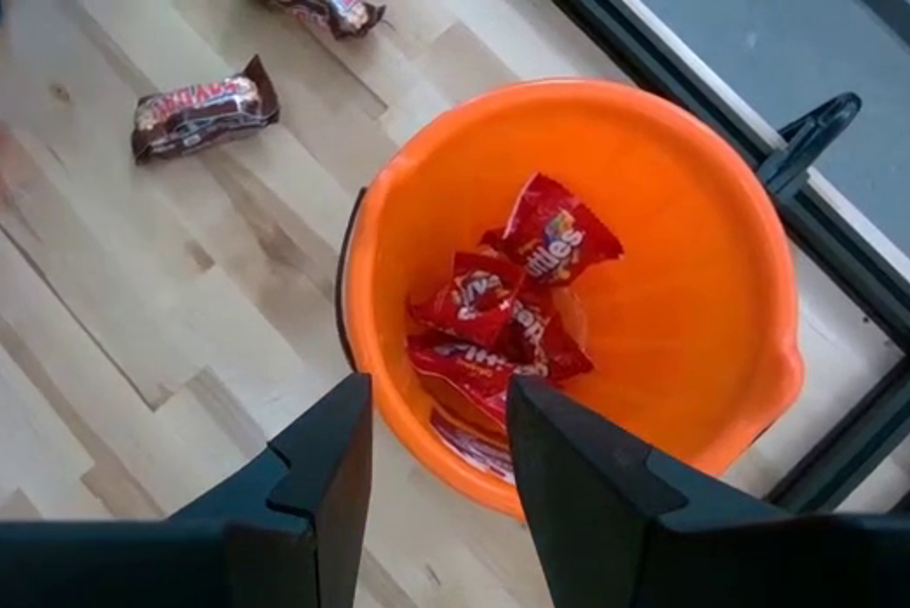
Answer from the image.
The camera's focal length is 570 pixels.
| the orange bucket located at (x=682, y=211) left/right of gripper | Right |
| forward end effector travel left to the orange bucket located at (x=682, y=211) | 5.7 in |
